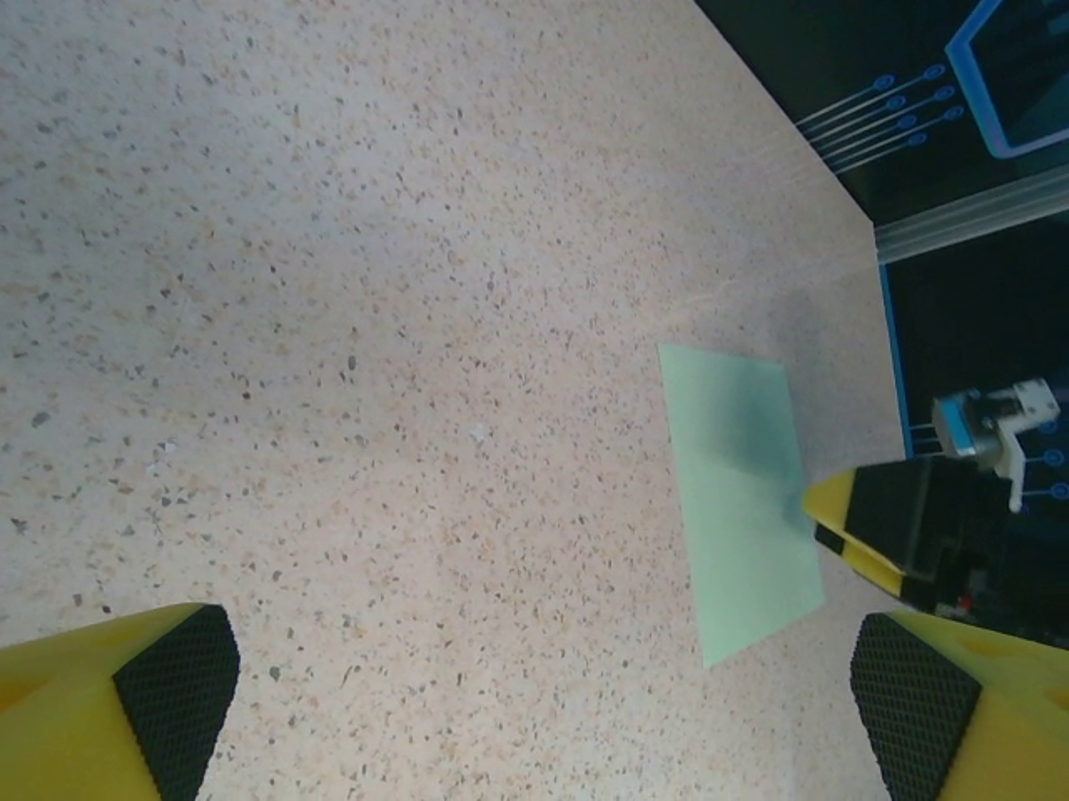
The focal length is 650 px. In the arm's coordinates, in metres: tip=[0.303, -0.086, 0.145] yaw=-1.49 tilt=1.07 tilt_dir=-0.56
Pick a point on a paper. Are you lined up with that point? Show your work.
Paper: pixel (727, 484)
Going straight down, the gripper lands at: (188, 620)
Gap right in the picture ≈ 0.321 m
Gap up in the picture ≈ 0.082 m
Picture right, in the arm's axes = (cos(yaw), sin(yaw)) = (cos(-1.49), sin(-1.49)) = (0.081, -0.997)
Picture up, in the arm's axes = (-sin(yaw), cos(yaw)) = (0.997, 0.081)
Move = gap right · picture right + gap up · picture up = 0.321 · (0.081, -0.997) + 0.082 · (0.997, 0.081) = (0.108, -0.313) m
New position = tip + move = (0.303, -0.086) + (0.108, -0.313) = (0.411, -0.399) m
Distance to move = √(0.108² + (-0.313)²) = 0.331 m
Lined up (within 0.02 m)? 0.331 ≥ 0.02, so no
